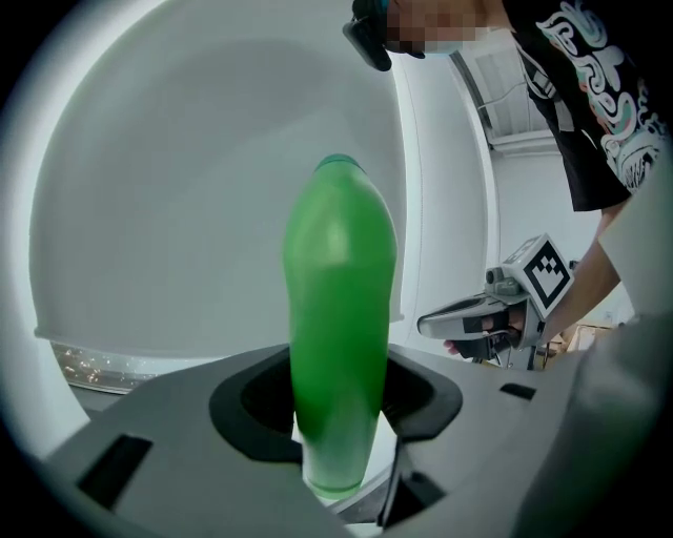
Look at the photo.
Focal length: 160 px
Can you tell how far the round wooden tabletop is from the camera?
Not found.
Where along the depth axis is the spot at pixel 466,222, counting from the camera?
323mm.
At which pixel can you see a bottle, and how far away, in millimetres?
340,314, 66mm
